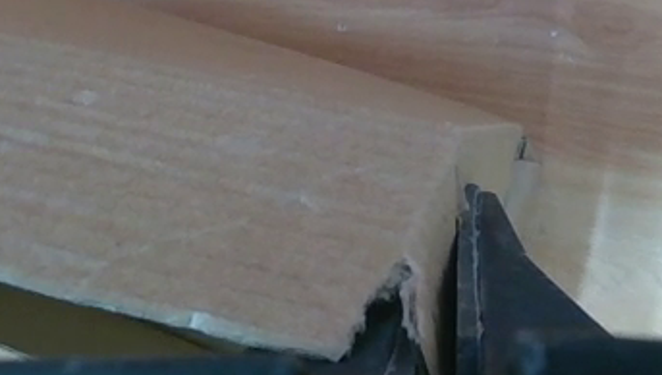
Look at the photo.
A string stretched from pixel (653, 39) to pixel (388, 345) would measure 0.175 m.
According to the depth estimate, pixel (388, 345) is 0.083 m from the camera.
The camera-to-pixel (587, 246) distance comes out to 0.240 m.
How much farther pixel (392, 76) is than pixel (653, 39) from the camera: 0.037 m.
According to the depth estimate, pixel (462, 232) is 0.121 m from the camera.
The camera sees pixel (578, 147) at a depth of 0.238 m.
